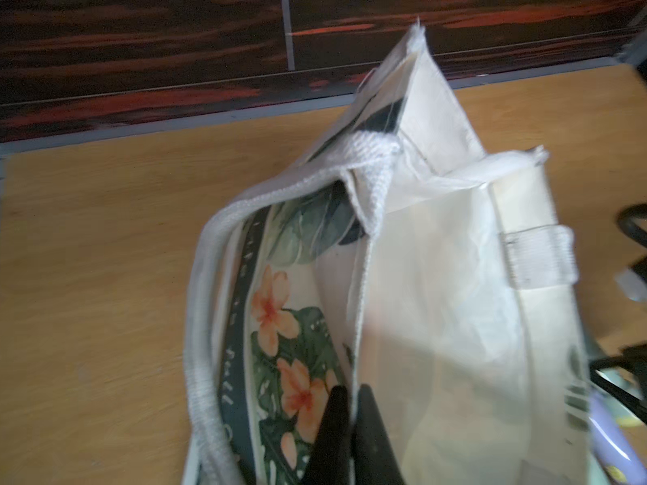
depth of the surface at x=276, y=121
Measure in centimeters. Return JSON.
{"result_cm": 43.8}
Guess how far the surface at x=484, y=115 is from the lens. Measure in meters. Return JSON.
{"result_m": 0.468}
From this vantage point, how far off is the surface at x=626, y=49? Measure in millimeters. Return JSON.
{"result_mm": 544}
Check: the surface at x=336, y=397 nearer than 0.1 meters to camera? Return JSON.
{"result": true}
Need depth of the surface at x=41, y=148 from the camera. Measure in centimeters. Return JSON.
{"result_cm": 41.6}
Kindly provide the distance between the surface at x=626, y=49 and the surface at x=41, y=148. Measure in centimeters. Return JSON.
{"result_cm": 110.1}
